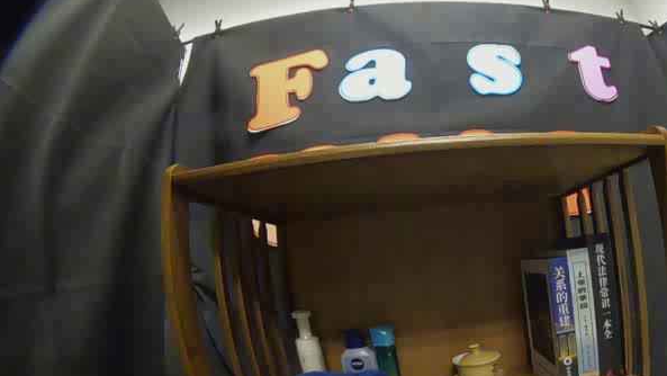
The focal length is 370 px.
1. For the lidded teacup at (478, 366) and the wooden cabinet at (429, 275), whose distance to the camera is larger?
the wooden cabinet
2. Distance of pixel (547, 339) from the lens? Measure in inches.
18.1 inches
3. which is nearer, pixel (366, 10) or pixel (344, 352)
pixel (344, 352)
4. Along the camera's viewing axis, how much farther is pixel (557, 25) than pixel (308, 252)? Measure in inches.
19.5 inches
